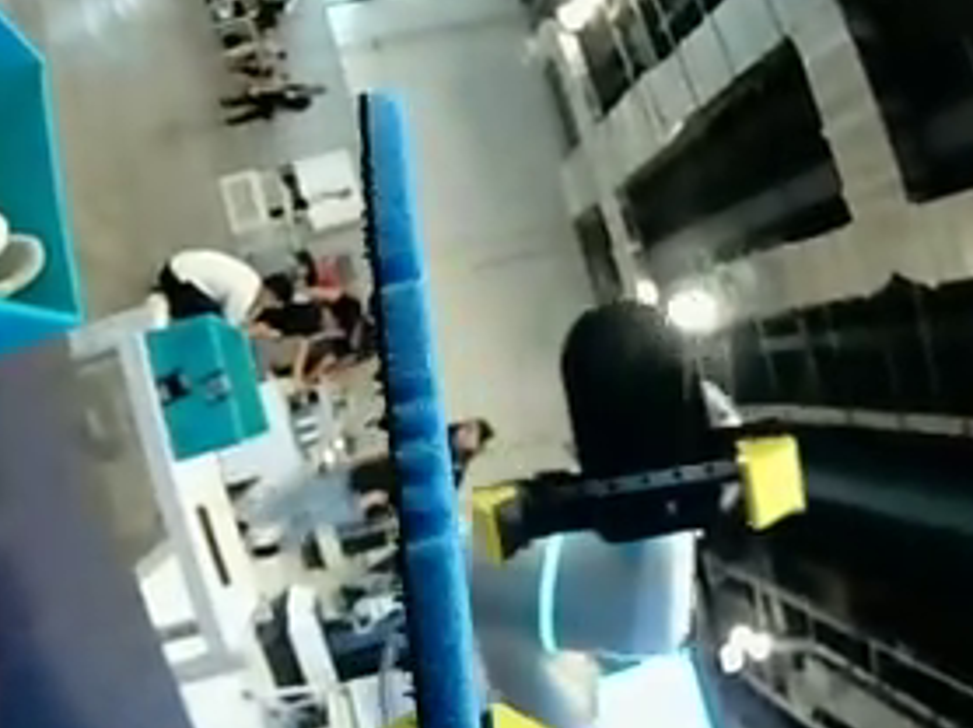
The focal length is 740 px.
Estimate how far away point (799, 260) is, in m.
6.577
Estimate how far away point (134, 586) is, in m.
0.941
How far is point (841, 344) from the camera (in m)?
6.473
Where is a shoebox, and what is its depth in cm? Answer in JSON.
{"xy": [204, 358], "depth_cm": 148.1}
